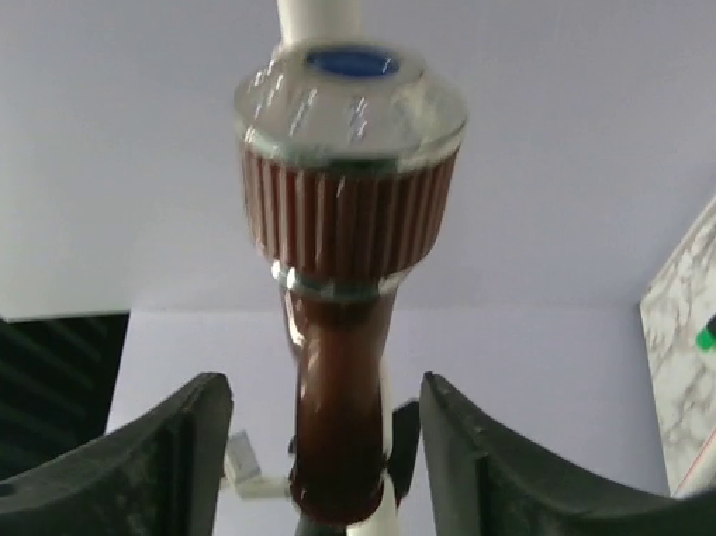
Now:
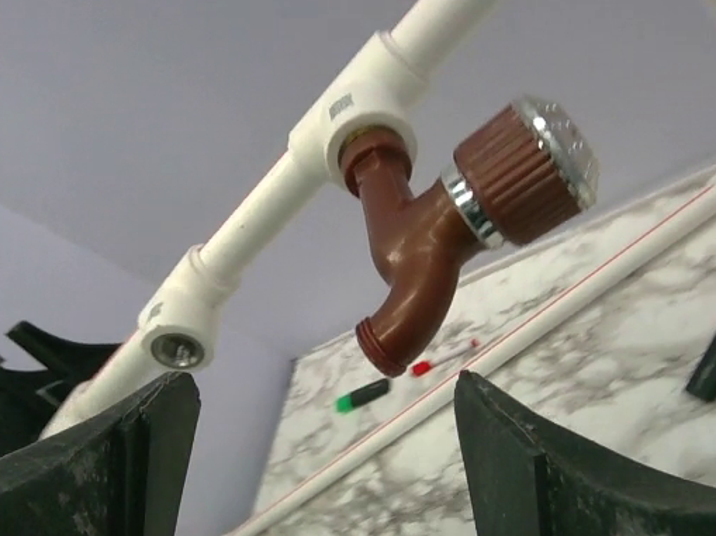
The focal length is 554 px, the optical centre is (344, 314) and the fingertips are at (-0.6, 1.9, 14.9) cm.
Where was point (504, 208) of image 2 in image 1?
[333, 261]
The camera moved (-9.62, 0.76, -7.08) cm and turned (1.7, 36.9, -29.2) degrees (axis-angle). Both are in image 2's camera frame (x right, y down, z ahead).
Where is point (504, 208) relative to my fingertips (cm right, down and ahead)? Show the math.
In image 1: (333, 261)
Lens distortion: small
Without the rotation = (333, 261) rotated by (-1.7, -36.9, 29.2) degrees = (-34, 162)
Parallax in x = -34 − 504 = -538 px
Pixels from centre = -34 − 344 = -378 px
Depth = (focal length × move right − pixels from centre × move ahead) / parallax = (554 × (-9.62) − (-378) × (-7.08)) / (-538) = (-5329.48 − 2676.24) / (-538) = -8005.72 / (-538) = 14.9 cm
Right of the camera = (x − centre x) × depth / focal length = (504 − 344) × 14.9 / 554 = 4.3 cm
Down from the camera = (y − centre y) × depth / focal length = (208 − 314) × 14.9 / 554 = -2.9 cm
From the fingertips = (right, down, depth) − fingertips = (4.3, -2.9, 14.9) − (-0.6, 1.9, 14.9) = (4.9, -4.8, 0.0) cm
Is that point where the fingertips would close? no
